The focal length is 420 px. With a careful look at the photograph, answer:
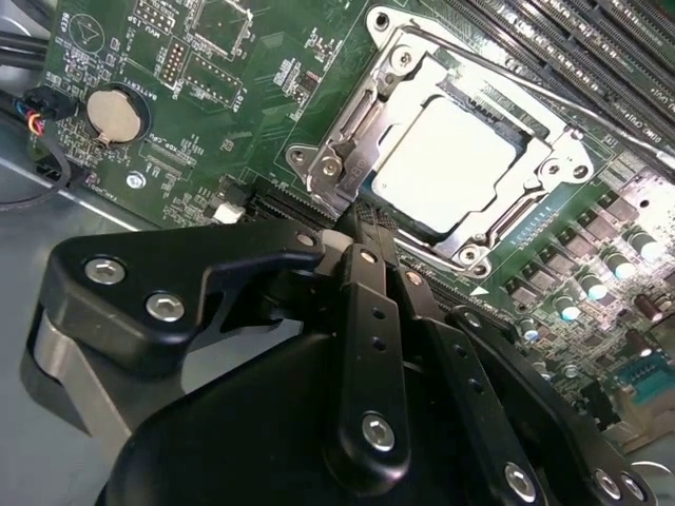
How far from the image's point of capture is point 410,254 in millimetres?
185

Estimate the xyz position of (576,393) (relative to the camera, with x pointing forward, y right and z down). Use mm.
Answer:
(225, 131, 77)

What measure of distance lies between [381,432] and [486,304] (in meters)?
0.148

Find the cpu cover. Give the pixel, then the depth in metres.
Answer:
(496,227), 0.170 metres

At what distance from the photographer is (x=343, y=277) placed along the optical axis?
0.350 feet

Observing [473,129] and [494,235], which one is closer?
[473,129]

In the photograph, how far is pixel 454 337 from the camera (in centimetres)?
9.7

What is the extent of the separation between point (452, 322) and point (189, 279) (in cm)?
7.2

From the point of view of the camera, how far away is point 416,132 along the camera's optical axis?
14.8 centimetres

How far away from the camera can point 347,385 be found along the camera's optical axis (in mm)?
68

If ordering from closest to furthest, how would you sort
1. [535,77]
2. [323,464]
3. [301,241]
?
[323,464], [301,241], [535,77]

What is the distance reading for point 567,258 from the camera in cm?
17.4

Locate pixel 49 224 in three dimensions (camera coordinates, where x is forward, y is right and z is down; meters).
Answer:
(0.158, -0.109, -0.010)

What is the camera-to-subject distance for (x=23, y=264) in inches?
5.83

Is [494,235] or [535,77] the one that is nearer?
[535,77]

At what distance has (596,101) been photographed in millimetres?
143

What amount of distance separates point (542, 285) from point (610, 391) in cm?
8.9
